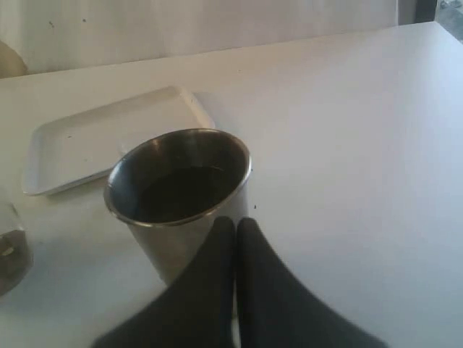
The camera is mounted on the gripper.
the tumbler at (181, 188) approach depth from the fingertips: 5.4 in.
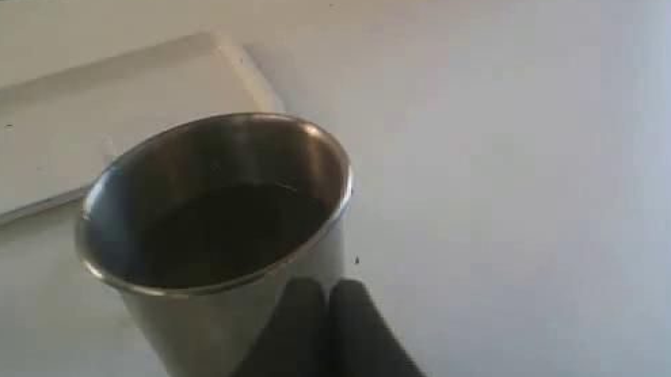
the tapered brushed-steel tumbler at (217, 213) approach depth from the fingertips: 5.5 in.
